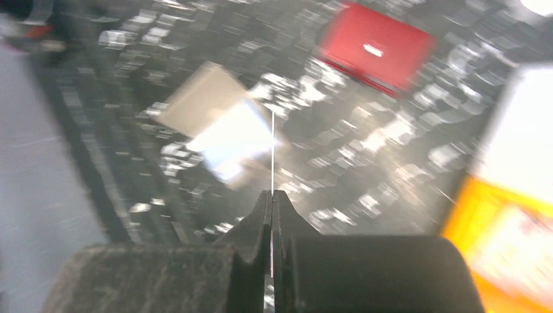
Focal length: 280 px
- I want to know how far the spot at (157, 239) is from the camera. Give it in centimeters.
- about 43 cm
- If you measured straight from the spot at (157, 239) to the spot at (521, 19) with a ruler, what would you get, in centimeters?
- about 54 cm
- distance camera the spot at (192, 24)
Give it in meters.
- about 0.40 m
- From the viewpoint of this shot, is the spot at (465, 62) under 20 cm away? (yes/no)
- no
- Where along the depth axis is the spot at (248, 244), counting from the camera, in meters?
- about 0.08 m
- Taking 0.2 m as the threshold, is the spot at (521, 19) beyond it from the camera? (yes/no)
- yes
